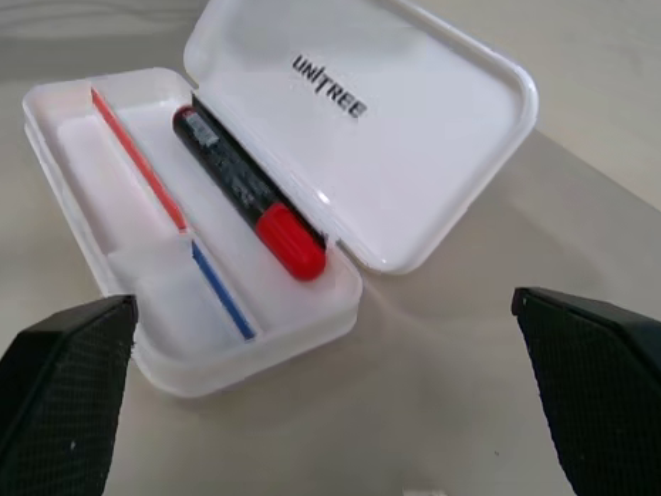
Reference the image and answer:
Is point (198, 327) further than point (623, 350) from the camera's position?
Yes

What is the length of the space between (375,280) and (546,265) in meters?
0.08

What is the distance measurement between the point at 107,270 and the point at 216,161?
0.08 m

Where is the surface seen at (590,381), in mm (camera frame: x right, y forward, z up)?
(36, 81, -19)

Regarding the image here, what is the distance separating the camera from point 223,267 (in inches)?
9.00

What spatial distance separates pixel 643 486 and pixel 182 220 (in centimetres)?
19.5

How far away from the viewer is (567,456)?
0.281ft

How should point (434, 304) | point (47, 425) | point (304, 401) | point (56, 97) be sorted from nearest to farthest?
point (47, 425), point (304, 401), point (434, 304), point (56, 97)

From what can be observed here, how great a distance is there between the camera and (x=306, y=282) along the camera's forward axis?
0.740 feet

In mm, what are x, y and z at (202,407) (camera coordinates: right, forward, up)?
(-43, 185, -54)

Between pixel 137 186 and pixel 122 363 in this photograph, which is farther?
pixel 137 186

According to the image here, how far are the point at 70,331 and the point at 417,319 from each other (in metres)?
0.17

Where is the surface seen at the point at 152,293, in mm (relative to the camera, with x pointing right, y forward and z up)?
(-70, 215, -18)

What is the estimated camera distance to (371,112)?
23.7 cm

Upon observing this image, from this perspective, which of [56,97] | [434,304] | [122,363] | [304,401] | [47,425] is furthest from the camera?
[56,97]

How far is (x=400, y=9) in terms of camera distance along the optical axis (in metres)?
0.24

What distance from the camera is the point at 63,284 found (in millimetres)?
218

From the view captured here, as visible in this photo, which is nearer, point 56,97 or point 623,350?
point 623,350

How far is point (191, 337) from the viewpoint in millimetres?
201

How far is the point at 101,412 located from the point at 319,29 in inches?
8.91

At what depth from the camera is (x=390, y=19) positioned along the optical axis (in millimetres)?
241

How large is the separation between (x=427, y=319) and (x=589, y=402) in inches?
5.85

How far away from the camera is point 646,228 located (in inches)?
11.75
